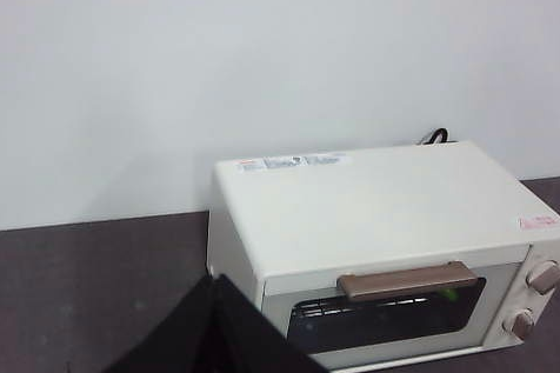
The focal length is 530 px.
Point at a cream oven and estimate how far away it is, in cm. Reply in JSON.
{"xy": [391, 255], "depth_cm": 52.7}
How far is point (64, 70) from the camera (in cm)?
74.4
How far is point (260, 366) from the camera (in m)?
0.09
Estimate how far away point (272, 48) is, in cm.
78.8
